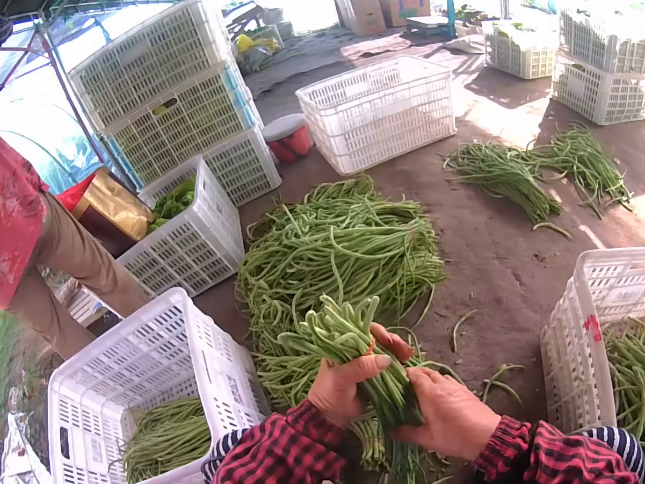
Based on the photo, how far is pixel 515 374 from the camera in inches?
25.57

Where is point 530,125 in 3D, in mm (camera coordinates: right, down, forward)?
(955, -574, 1257)

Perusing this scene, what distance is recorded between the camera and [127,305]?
0.928 metres

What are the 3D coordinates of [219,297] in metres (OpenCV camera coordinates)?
(-0.387, 0.199, 1.178)

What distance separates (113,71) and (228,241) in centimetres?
84.4

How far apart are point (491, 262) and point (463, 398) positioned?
2.290 ft

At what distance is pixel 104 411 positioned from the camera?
0.820 meters

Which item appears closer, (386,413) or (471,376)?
(386,413)

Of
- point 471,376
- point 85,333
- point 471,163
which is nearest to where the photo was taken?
point 471,376

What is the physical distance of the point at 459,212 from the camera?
1.049m

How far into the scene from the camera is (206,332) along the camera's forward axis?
2.383 ft

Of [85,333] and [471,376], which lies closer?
[471,376]

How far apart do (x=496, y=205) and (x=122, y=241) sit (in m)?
1.479

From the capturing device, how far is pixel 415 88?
1.188 meters

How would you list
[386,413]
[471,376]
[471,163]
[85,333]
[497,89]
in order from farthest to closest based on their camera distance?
[497,89], [471,163], [85,333], [471,376], [386,413]

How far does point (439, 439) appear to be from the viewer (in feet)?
0.853

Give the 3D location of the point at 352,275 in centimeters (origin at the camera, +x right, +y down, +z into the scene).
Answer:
(7.1, 8.0, 79.2)

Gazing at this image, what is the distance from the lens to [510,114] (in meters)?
1.368

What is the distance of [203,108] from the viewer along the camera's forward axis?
3.921 ft

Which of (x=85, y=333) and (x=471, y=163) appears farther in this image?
(x=471, y=163)

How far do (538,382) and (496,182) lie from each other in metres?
0.712

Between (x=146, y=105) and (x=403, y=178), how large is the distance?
1071 mm

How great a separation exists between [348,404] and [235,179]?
3.791 ft
